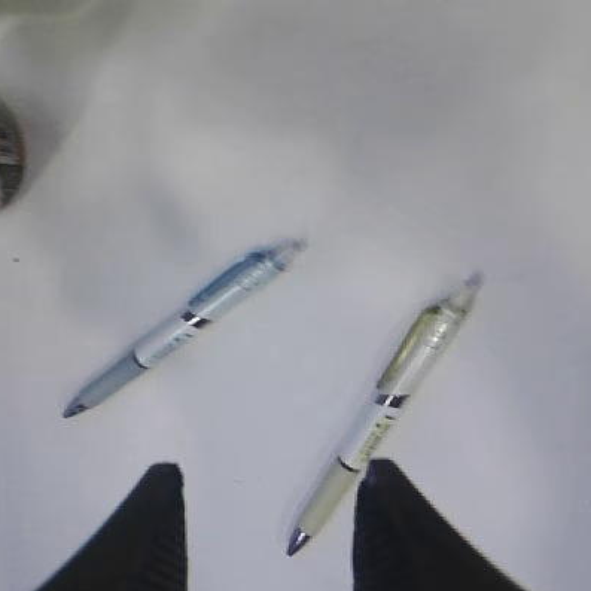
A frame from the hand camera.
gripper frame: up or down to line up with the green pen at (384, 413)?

Down.

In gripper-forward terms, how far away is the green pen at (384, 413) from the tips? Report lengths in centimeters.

16.7 cm.

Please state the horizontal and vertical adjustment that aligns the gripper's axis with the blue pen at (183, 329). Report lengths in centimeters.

Left by 3.5 cm, then down by 6.8 cm.

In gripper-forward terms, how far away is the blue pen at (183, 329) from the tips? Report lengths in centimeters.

20.9 cm.

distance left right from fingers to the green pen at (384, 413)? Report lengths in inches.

Right by 2.1 in.

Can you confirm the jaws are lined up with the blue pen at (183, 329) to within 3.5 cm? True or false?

False.

